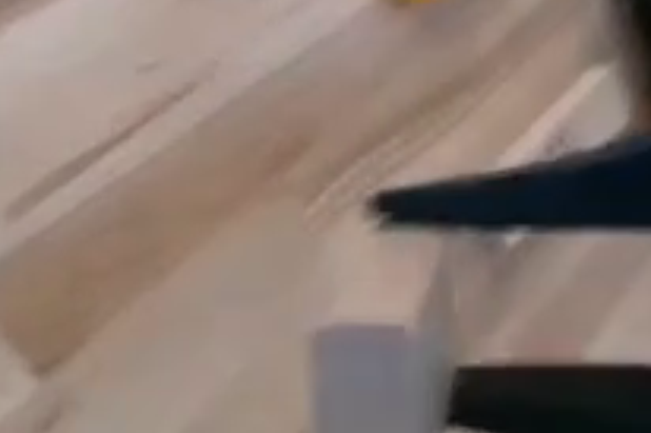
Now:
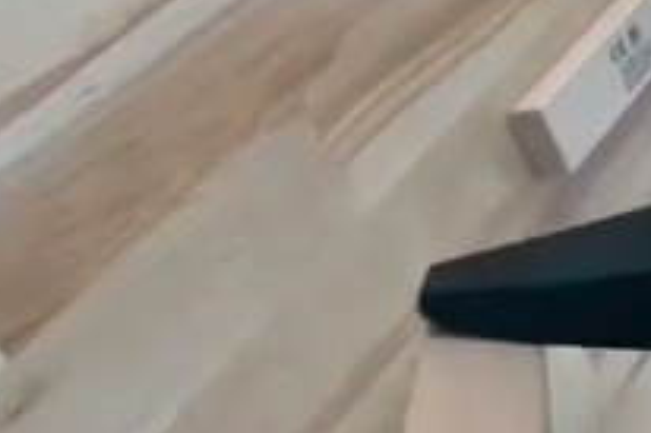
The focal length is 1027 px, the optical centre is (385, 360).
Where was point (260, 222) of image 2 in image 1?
[247, 280]
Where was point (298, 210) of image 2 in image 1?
[278, 271]
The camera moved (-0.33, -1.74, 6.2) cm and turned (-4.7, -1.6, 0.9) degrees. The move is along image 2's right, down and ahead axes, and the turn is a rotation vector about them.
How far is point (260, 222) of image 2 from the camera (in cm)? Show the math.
In image 1: (247, 280)
Lens distortion: small
Corrected for the turn = (247, 280) rotated by (4.7, 1.6, -0.9) degrees = (273, 197)
Disparity in y = 197 - 222 = -25 px
Pixels from centre = 197 - 360 = -163 px
Depth = (focal length × move down - pixels from centre × move ahead) / disparity = (1027 × (-1.74) - (-163) × 6.2) / (-25) = (-1786.98 - (-1010.6)) / (-25) = -776.38 / (-25) = 31.1 cm
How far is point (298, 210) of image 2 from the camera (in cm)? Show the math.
In image 1: (278, 271)
Lens distortion: small
Corrected for the turn = (278, 271) rotated by (4.7, 1.6, -0.9) degrees = (304, 187)
Disparity in y = 187 - 210 = -23 px
Pixels from centre = 187 - 360 = -173 px
Depth = (focal length × move down - pixels from centre × move ahead) / disparity = (1027 × (-1.74) - (-173) × 6.2) / (-23) = (-1786.98 - (-1072.6)) / (-23) = -714.38 / (-23) = 31.1 cm
